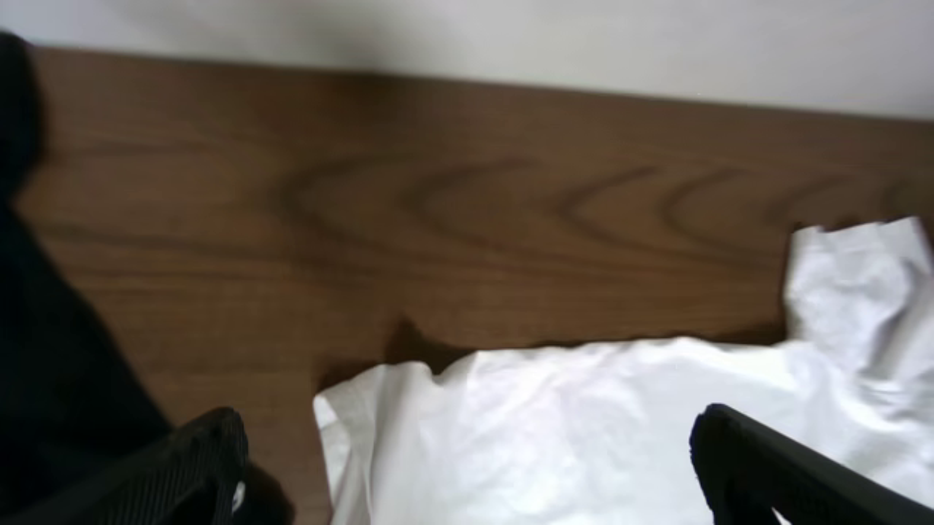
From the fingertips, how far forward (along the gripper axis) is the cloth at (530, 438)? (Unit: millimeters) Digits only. 157
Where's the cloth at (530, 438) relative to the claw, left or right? right
